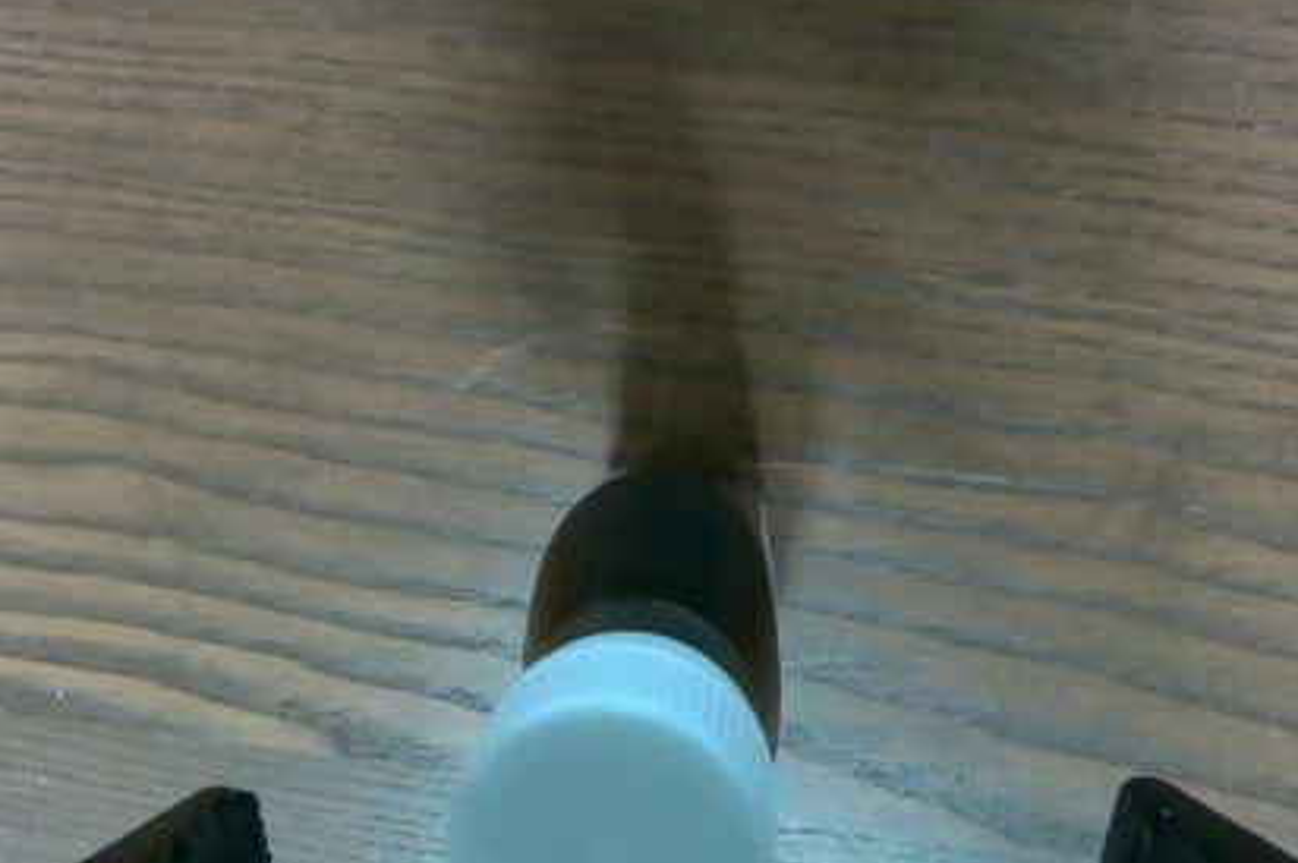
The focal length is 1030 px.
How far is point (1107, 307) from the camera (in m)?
0.187
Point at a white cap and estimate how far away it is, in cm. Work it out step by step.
Position in the image: (612, 804)
Endpoints: (452, 815), (773, 815)
Apparent size = 773 - 452 = 321 px
Actual size ≈ 2.9 cm
Depth = focal length * actual size / apparent size = 1030 * 2.9 / 321 = 9.3 cm
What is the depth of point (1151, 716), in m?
0.195
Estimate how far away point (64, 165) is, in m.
0.200
